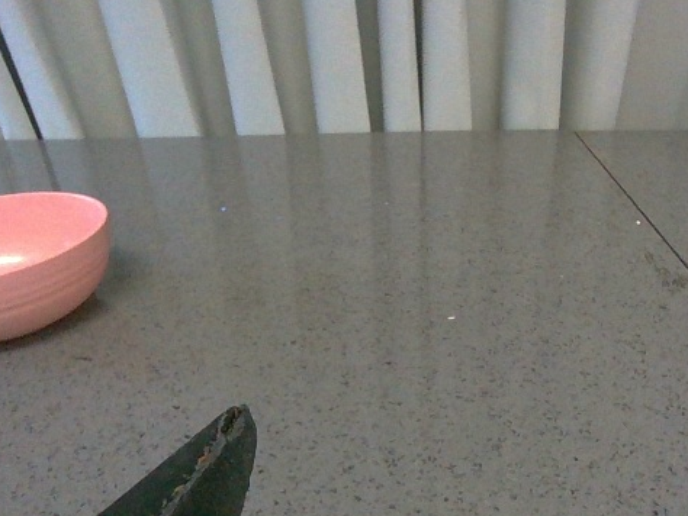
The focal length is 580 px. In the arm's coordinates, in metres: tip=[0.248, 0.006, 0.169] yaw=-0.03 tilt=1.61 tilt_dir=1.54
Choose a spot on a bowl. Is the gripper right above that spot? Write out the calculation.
Bowl: pixel (28, 284)
Where the gripper would land: below the image
Error right in the image ≈ -0.215 m
Error up in the image ≈ 0.182 m
Image right, in the arm's axes = (cos(yaw), sin(yaw)) = (cos(-0.03), sin(-0.03)) = (1.000, -0.030)
Image up, in the arm's axes = (-sin(yaw), cos(yaw)) = (0.030, 1.000)
Move = error right × image right + error up × image up = -0.215 × (1.000, -0.030) + 0.182 × (0.030, 1.000) = (-0.210, 0.188) m
Target = tip + move = (0.248, 0.006) + (-0.210, 0.188) = (0.038, 0.194) m
Length of the move = √((-0.210)² + 0.188²) = 0.282 m
Lined up (within 0.02 m)? 0.282 ≥ 0.02, so no
